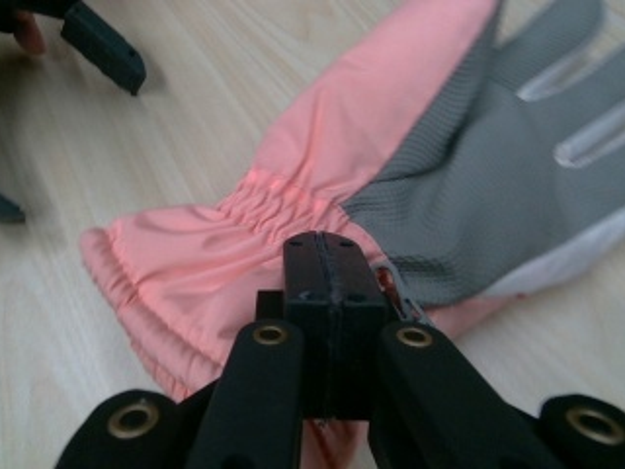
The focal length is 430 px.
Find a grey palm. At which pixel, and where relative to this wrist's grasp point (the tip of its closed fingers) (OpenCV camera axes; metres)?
[487, 167], offset (0.063, -0.030, 0.044)

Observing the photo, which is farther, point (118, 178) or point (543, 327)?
point (118, 178)

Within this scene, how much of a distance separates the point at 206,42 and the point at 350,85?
0.096m

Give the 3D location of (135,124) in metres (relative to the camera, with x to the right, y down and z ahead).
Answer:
(-0.084, -0.052, 0.194)

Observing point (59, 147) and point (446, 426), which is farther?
point (59, 147)

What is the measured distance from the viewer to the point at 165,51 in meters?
0.216

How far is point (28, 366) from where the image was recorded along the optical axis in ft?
0.467

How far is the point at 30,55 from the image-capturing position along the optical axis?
221 mm

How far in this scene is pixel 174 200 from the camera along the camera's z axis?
0.565ft

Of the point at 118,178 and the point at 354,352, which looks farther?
the point at 118,178

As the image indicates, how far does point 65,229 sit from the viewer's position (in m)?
0.168

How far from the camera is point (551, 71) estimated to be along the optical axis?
19.3 cm

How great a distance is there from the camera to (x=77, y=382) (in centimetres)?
13.9

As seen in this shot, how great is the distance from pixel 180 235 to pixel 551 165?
0.141 meters

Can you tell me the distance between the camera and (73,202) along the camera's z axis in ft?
0.572

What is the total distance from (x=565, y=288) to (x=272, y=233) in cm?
9.8

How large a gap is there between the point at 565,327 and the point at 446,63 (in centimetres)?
10.2

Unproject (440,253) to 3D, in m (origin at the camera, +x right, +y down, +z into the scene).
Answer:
(0.036, 0.005, 0.126)
